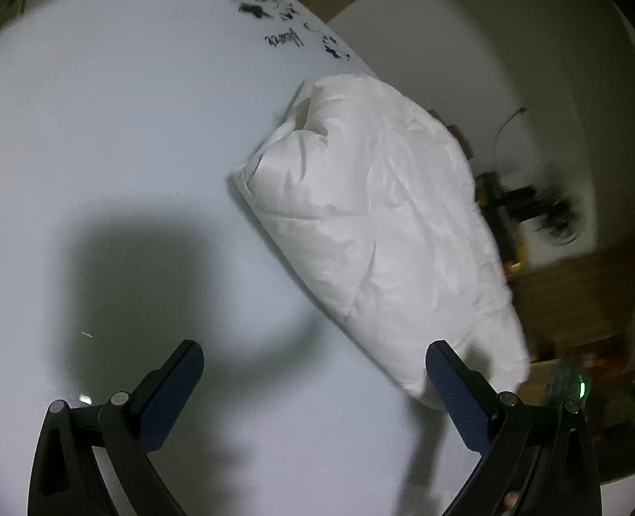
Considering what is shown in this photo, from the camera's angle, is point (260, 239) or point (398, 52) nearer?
point (260, 239)

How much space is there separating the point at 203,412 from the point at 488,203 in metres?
1.68

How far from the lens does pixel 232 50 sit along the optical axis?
0.19 metres

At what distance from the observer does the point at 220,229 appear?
151mm

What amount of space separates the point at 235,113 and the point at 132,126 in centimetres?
8.3

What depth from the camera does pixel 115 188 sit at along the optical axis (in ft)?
0.36

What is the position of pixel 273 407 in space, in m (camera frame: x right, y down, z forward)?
(-0.027, 0.091, 0.141)

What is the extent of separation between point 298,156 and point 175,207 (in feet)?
0.28

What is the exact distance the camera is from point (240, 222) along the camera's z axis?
6.33 inches

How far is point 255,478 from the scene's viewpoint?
117 millimetres

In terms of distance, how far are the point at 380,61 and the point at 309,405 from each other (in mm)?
1745

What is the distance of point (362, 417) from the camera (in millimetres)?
186

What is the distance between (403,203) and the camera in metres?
0.22

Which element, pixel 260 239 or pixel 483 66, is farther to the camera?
pixel 483 66

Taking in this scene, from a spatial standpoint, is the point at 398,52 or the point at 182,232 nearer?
the point at 182,232

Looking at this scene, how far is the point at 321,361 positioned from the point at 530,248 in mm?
2441

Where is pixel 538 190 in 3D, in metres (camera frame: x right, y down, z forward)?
(1.557, -0.486, 1.343)

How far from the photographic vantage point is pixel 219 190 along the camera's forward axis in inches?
6.14

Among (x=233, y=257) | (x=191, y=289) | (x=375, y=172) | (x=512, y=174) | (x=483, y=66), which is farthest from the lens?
(x=512, y=174)

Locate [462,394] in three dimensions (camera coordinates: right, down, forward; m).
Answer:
(0.048, 0.045, 0.070)

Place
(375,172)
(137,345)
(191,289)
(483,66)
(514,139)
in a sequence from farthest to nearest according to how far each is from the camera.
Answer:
(514,139), (483,66), (375,172), (191,289), (137,345)

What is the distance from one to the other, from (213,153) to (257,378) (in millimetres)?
146

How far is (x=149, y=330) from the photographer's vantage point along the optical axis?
0.11 m
